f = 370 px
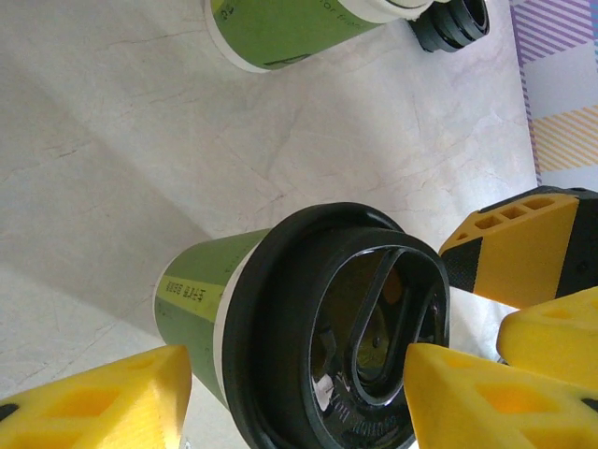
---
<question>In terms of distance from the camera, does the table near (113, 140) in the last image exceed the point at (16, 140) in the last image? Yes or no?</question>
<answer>yes</answer>
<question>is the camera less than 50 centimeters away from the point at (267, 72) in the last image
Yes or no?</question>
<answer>yes</answer>
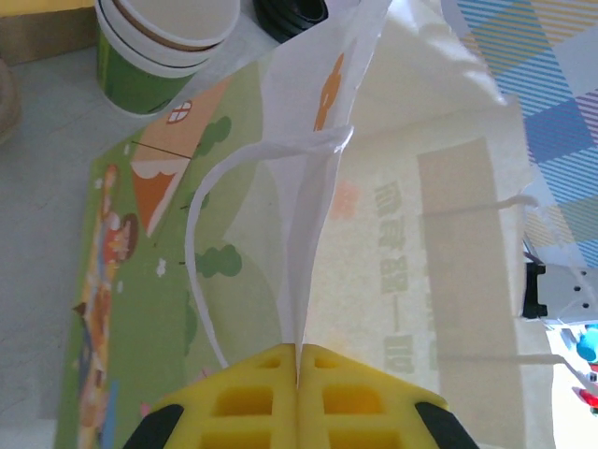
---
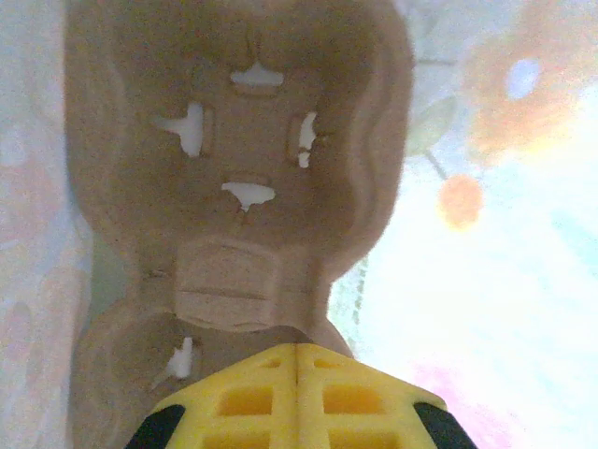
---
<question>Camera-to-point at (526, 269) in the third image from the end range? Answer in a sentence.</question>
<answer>It's 16.0 centimeters away.</answer>
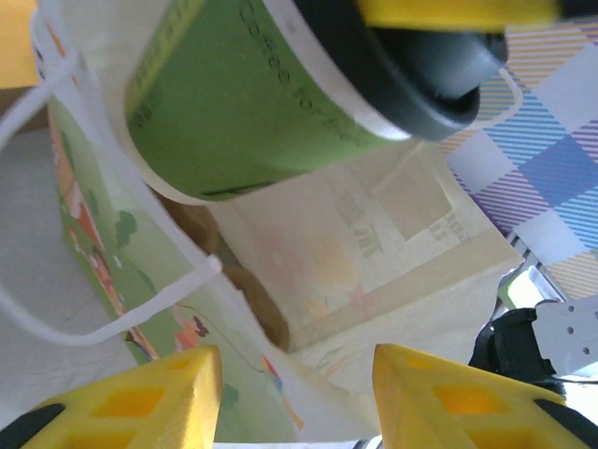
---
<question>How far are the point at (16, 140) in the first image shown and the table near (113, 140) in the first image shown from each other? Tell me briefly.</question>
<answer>~4.0 centimeters</answer>
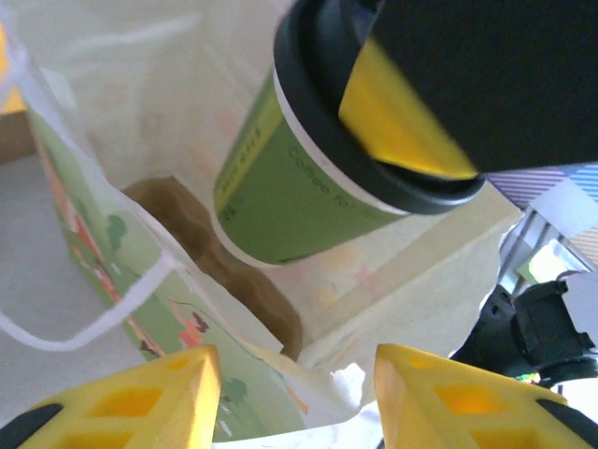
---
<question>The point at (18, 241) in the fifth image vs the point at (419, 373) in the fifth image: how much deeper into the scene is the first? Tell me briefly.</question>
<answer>Close to 25.1 centimeters.</answer>
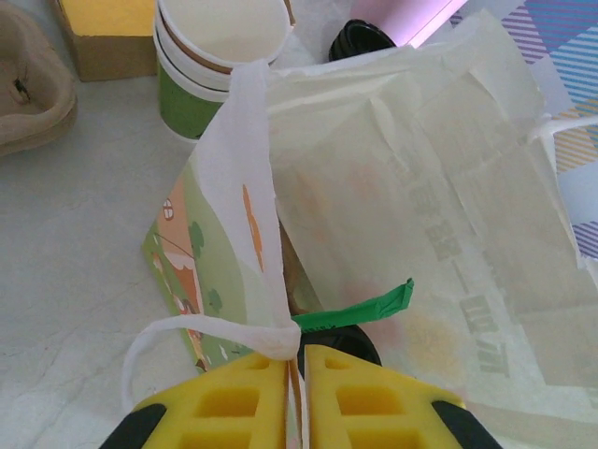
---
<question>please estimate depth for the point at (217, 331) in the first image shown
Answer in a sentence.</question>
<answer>I'd estimate 11.7 centimeters.</answer>
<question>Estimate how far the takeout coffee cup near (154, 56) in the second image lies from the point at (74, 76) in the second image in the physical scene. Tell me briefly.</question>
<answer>12.8 centimeters</answer>
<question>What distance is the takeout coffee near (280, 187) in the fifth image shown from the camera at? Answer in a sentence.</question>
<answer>It's roughly 12.6 centimeters from the lens.</answer>
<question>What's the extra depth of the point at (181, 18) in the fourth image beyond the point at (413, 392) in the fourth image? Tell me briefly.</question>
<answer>Approximately 2.2 centimeters.</answer>
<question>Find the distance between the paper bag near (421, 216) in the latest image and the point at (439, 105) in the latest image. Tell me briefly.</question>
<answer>Just about 6.2 centimeters.</answer>
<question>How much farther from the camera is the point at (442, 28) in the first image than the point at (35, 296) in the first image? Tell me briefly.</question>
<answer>Looks like 16.9 centimeters.</answer>
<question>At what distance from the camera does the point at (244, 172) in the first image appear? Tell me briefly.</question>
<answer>Roughly 23.1 centimeters from the viewpoint.</answer>
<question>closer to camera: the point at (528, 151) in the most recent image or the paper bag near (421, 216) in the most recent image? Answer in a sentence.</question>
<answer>It's the point at (528, 151) in the most recent image.</answer>
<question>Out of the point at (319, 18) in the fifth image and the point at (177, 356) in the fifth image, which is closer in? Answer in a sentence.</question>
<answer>Pretty sure it's the point at (177, 356) in the fifth image.</answer>
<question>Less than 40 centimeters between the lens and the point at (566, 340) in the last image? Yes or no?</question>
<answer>yes</answer>
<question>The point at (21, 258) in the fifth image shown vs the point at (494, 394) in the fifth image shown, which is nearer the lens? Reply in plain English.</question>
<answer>Looks like the point at (494, 394) in the fifth image shown.</answer>
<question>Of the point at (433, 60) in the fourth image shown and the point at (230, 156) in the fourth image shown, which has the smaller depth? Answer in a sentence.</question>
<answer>Pretty sure it's the point at (433, 60) in the fourth image shown.</answer>
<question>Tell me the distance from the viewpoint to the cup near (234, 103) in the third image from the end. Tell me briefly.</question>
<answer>Maybe 9.1 centimeters.</answer>
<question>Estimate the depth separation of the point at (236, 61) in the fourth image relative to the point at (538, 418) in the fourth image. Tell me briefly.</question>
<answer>Around 2.5 centimeters deeper.</answer>
